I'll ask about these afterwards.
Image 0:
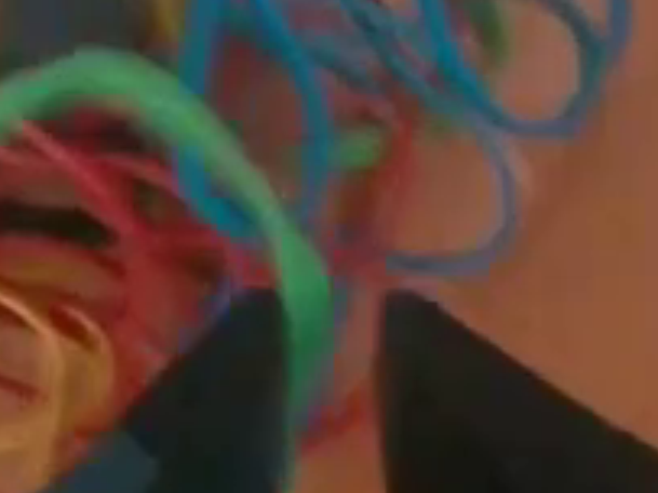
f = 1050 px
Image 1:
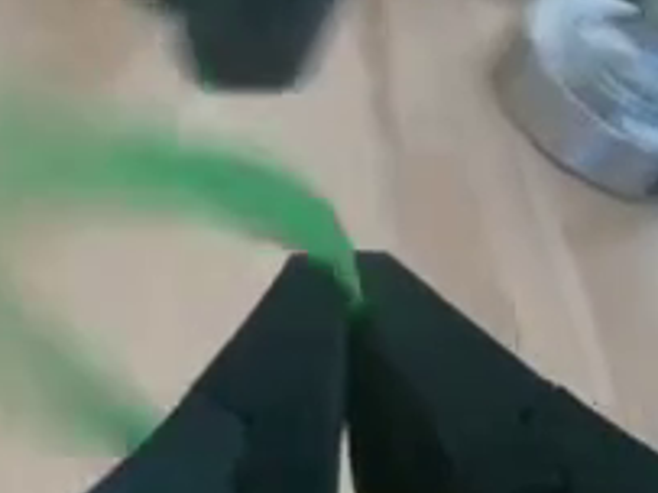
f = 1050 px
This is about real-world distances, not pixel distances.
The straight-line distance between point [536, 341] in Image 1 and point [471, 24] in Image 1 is 209 mm.
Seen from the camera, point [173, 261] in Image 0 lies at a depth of 164 mm.
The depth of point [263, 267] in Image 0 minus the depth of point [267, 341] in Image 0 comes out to 77 mm.
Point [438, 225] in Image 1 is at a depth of 471 mm.
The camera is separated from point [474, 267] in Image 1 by 462 mm.
